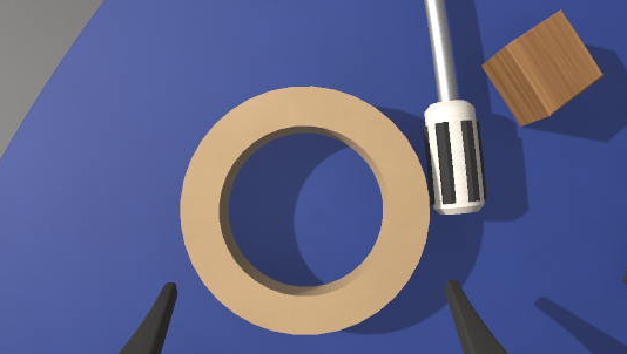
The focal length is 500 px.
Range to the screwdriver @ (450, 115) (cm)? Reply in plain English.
Roughly 22.1 cm from the viewpoint.
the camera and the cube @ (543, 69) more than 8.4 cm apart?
Yes
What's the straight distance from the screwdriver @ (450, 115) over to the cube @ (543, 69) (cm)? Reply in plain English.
About 4.9 cm, straight-line.
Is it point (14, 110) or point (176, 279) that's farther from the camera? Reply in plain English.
Point (14, 110) is further.
